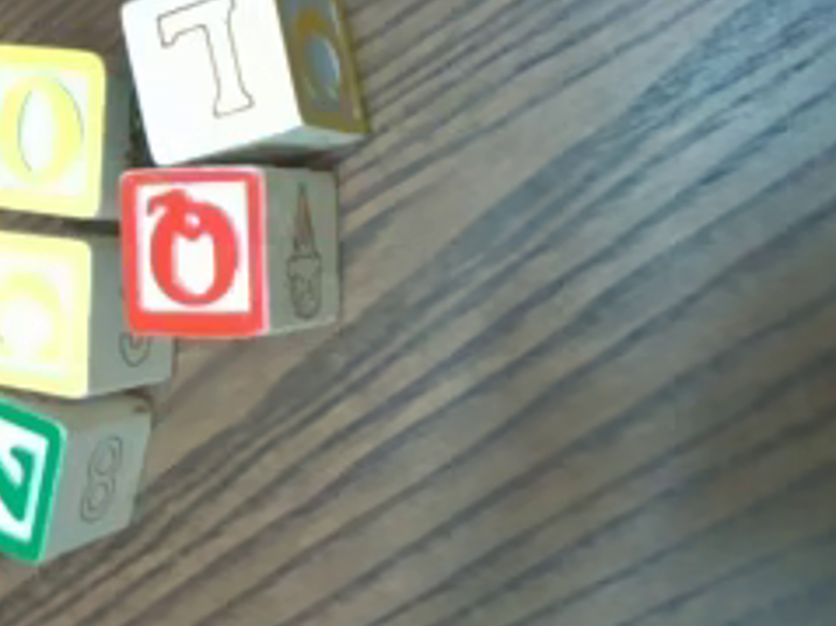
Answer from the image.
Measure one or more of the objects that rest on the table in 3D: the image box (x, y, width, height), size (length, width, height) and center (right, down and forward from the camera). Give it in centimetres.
1. wooden alphabet block: [122, 164, 217, 175], [3.1, 2.9, 3.1], [-3.3, -1.2, 21.7] cm

